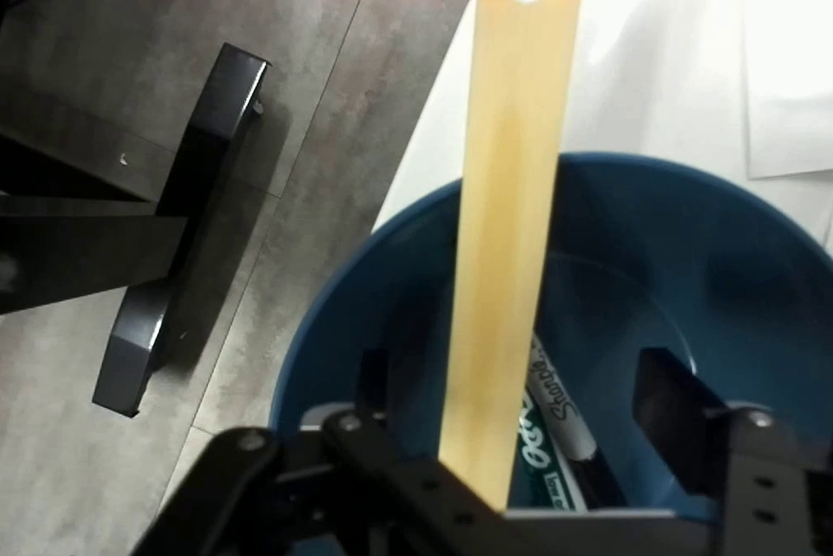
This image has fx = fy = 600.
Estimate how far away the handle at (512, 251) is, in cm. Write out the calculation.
Real size ≈ 2.2 cm
Edges: (457, 245), (545, 256)
Apparent size = sqrt((545 - 457)^2 + (256 - 245)^2) = 89 px
Distance = focal length * real size / apparent size = 600 * 2.2 / 89 = 14.8 cm
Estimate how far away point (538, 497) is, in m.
0.21
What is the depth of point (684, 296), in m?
0.20
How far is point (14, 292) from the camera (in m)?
0.58
